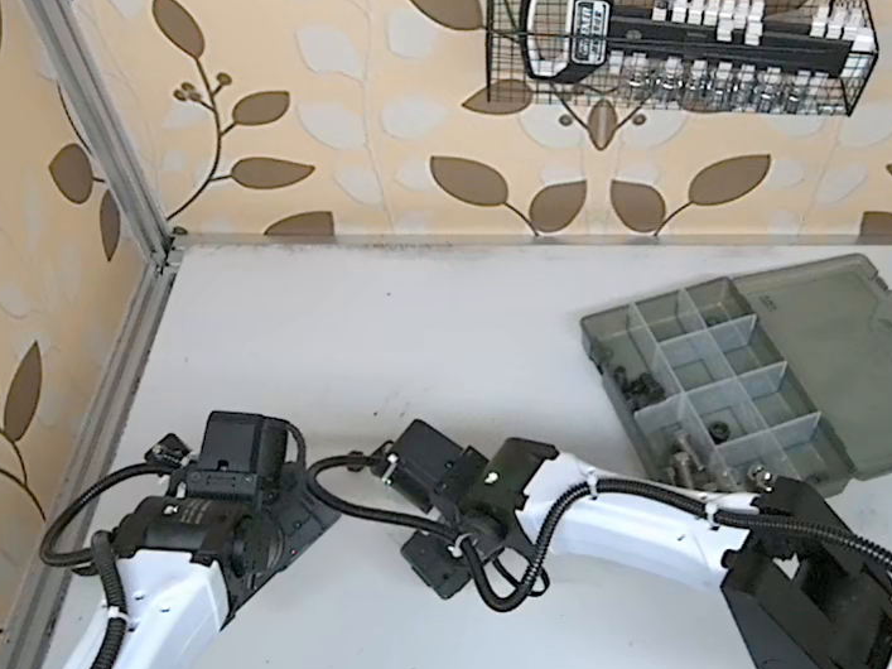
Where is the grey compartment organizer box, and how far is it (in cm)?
(821, 362), 109.8 cm
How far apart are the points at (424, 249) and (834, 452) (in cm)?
57.6
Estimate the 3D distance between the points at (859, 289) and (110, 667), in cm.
96.0
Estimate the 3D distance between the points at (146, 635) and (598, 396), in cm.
63.7
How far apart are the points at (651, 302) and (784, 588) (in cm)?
58.1
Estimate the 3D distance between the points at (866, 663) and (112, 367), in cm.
95.6
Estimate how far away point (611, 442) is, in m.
1.048
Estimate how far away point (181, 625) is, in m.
0.529
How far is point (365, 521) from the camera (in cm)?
72.6
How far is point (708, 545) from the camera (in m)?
0.586
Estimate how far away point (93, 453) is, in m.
1.092
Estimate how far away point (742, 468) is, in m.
1.000
